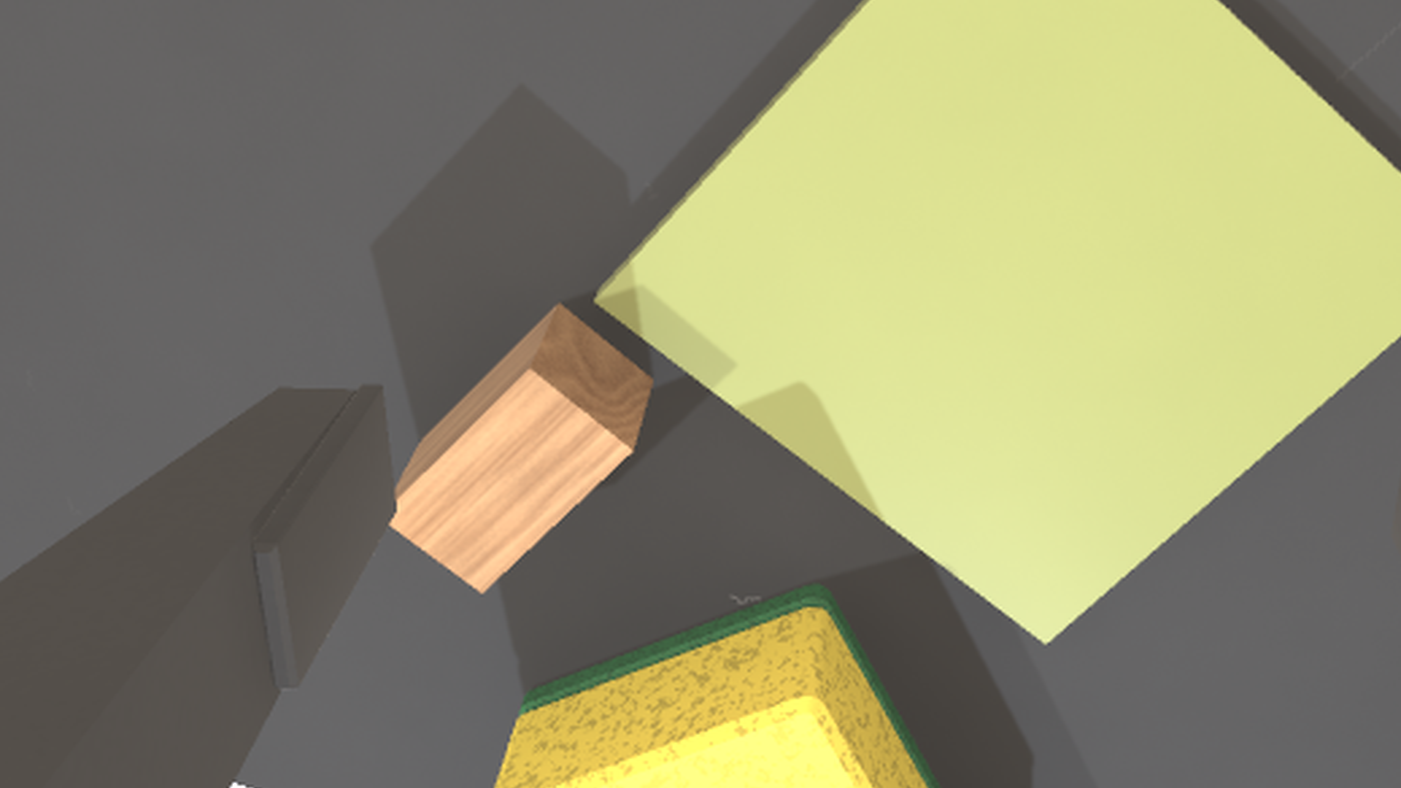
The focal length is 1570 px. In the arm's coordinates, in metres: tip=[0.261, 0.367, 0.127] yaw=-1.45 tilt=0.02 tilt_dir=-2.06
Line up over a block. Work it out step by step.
Block: pixel (522, 449)
Going straight down, the gripper lands at: (892, 66)
Gap right in the picture: about -0.060 m
Gap up in the picture: about -0.061 m
Picture right, in the arm's axes = (cos(yaw), sin(yaw)) = (cos(-1.45), sin(-1.45)) = (0.121, -0.993)
Picture up, in the arm's axes = (-sin(yaw), cos(yaw)) = (0.993, 0.121)
Move = gap right * picture right + gap up * picture up = -0.060 * (0.121, -0.993) + (-0.061) * (0.993, 0.121) = (-0.068, 0.052) m
New position = tip + move = (0.261, 0.367) + (-0.068, 0.052) = (0.193, 0.419) m
Distance to move = sqrt((-0.068)^2 + 0.052^2) = 0.086 m
Lined up before the move (within 0.02 m)? 0.086 >= 0.02, so no
